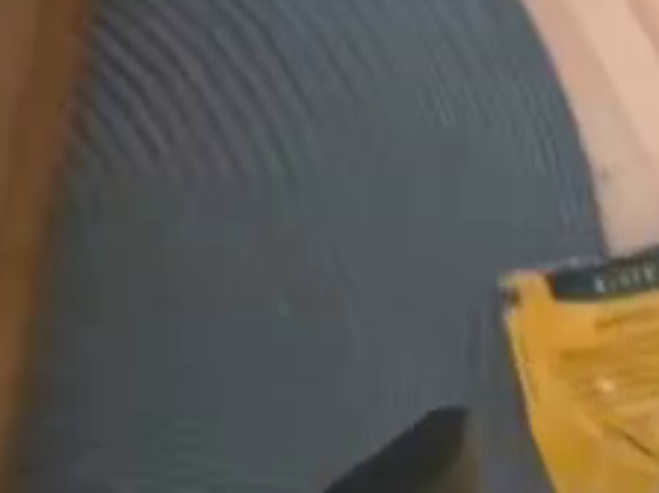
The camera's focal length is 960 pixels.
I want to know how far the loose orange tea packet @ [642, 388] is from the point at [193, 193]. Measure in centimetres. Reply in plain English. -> The loose orange tea packet @ [642, 388] and the point at [193, 193] are 11.3 centimetres apart.
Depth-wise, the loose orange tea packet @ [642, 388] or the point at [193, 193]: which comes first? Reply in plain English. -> Of the two, the loose orange tea packet @ [642, 388] and the point at [193, 193], the one nearest the camera is the loose orange tea packet @ [642, 388].
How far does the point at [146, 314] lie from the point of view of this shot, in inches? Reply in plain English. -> The distance from the camera to the point at [146, 314] is 9.1 inches.
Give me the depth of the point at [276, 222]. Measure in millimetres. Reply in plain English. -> In camera coordinates, the point at [276, 222] has a depth of 230 millimetres.
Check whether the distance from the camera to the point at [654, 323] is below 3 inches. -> no
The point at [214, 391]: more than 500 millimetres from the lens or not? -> no
